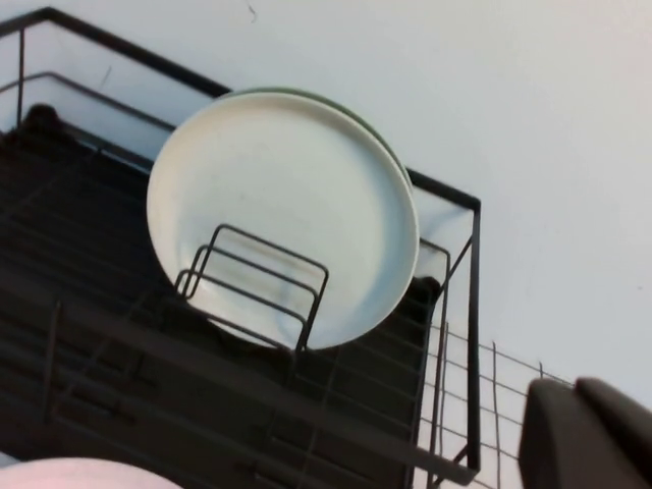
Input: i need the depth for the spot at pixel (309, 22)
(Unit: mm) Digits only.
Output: 466
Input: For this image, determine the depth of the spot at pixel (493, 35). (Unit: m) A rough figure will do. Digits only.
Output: 0.44
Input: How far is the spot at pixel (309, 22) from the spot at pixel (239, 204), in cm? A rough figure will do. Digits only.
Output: 15
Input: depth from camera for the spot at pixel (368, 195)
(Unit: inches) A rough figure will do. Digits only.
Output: 16
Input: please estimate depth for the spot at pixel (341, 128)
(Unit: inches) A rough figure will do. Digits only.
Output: 15
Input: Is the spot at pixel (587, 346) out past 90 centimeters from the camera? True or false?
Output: false
